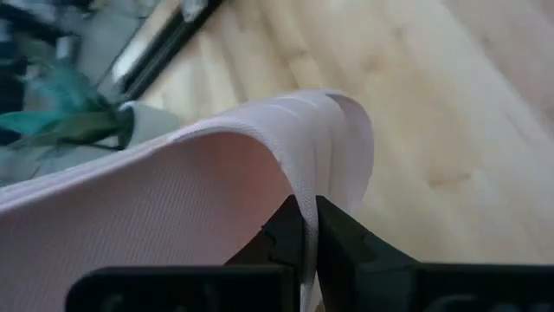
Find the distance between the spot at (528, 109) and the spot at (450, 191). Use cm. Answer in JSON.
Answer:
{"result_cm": 8.4}
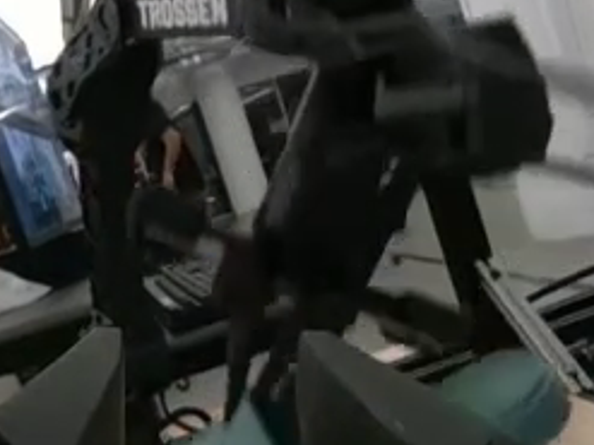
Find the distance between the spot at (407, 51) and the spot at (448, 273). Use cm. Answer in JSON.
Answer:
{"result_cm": 45.3}
